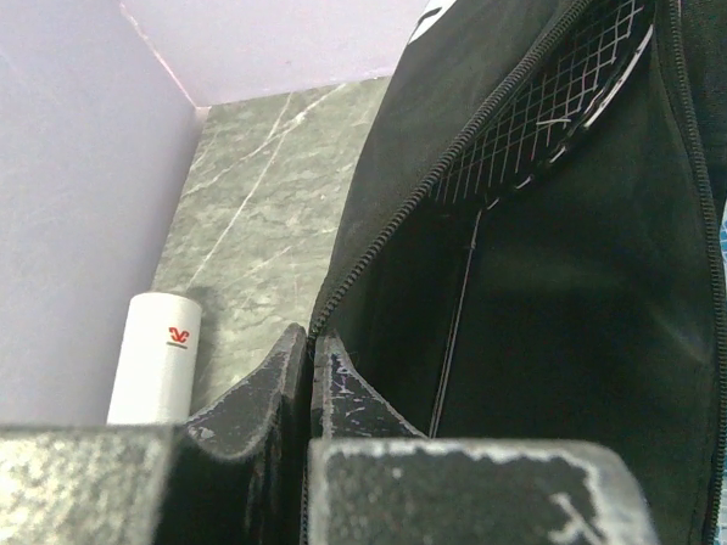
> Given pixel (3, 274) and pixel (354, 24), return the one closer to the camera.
pixel (3, 274)
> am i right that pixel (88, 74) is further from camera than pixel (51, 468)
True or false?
True
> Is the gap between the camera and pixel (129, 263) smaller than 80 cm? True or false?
True
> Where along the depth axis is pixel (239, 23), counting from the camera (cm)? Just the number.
55.4
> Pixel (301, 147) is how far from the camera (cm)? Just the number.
57.1
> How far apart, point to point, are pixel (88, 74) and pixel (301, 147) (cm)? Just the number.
22.5
